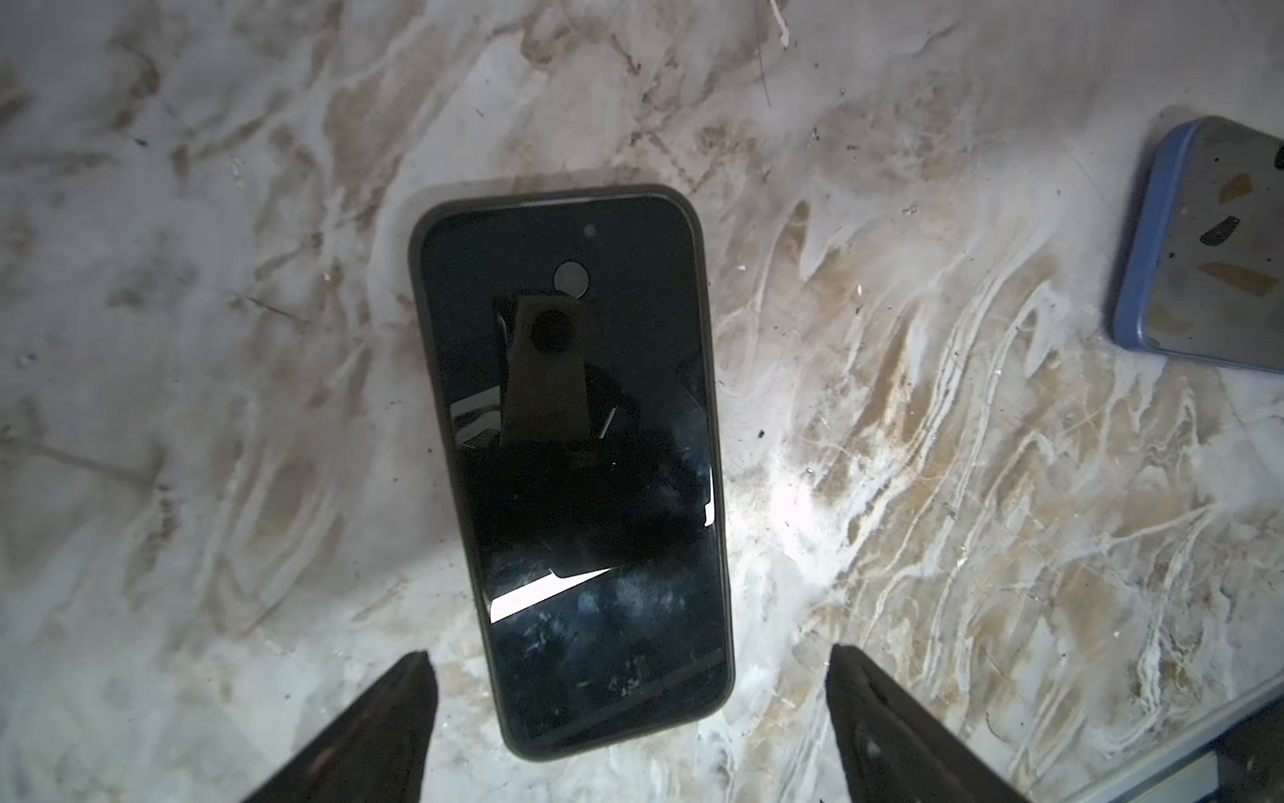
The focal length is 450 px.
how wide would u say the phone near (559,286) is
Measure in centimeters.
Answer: Somewhere near 7.5 centimeters.
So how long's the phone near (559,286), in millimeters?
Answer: Roughly 150 millimeters.
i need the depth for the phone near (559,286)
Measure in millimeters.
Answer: 117 millimeters.
